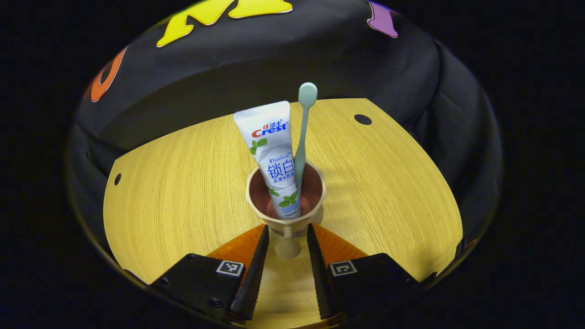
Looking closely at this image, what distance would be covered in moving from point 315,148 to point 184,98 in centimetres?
36.6

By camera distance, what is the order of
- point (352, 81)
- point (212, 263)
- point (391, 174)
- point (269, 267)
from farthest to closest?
point (352, 81) > point (391, 174) > point (269, 267) > point (212, 263)

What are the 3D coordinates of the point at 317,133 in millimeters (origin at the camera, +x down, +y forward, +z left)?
(-89, 326, -61)

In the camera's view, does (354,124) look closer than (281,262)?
No

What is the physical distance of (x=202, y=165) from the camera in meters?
0.273

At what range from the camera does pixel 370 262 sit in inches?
2.55

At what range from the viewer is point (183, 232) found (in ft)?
0.597

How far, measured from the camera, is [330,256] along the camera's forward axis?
0.287 ft

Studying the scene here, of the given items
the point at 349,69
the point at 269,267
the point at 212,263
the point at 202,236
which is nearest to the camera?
the point at 212,263

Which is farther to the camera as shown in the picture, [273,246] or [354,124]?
[354,124]

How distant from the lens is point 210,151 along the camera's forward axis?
0.300 metres

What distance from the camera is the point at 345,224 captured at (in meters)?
0.201

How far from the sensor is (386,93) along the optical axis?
0.374 metres

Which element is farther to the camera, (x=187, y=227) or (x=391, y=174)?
(x=391, y=174)

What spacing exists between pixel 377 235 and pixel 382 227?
0.017 m

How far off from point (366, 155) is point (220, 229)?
1.063 feet

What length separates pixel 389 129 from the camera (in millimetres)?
352

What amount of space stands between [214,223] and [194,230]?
0.045 m

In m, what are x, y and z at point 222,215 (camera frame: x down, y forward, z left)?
(0.089, 0.210, 0.113)

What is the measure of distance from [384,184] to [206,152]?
387 mm

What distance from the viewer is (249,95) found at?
331mm

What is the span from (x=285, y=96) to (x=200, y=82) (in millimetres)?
236

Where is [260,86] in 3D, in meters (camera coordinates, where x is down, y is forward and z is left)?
(-0.236, 0.316, 0.079)
